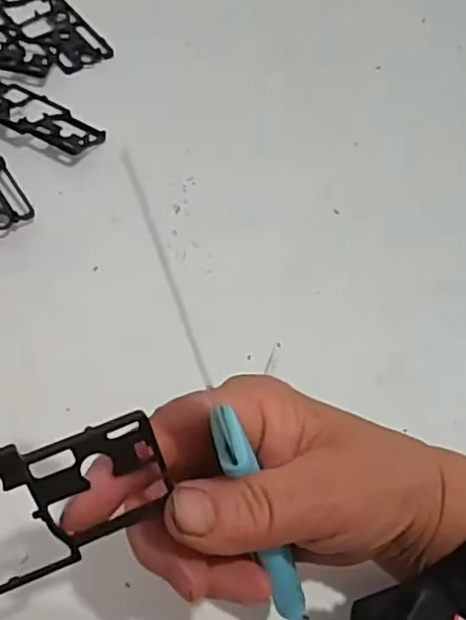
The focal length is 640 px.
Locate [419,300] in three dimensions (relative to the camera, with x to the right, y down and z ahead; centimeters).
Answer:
(10.6, -0.5, 37.4)

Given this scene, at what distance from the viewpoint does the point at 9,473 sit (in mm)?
167

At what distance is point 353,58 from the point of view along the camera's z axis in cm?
48.4

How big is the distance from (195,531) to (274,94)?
0.352m

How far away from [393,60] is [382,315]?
0.723ft

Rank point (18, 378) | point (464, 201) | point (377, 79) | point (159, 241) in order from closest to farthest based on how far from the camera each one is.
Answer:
point (18, 378)
point (159, 241)
point (464, 201)
point (377, 79)

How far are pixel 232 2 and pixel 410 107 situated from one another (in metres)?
0.160

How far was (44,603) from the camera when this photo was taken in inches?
10.27

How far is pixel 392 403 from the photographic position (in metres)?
0.330

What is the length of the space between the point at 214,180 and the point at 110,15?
0.177 m

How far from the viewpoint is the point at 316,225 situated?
0.397 meters

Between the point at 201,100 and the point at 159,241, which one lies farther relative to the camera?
the point at 201,100

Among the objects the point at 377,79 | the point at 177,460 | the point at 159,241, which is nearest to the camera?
the point at 177,460

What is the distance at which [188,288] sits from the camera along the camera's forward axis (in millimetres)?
360

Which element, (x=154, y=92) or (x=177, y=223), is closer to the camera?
(x=177, y=223)

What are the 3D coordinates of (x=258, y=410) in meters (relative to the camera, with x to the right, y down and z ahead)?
(0.008, 0.033, 0.208)

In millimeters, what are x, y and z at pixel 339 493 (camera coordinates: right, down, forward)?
(32, 55, 191)

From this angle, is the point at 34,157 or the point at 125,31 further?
the point at 125,31

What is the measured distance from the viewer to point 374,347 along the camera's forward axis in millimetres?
352

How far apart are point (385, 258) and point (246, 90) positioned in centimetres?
16.1

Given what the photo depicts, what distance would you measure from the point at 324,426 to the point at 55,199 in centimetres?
25.0

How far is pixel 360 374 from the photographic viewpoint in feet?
1.111

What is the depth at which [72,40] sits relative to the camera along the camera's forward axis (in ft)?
1.540
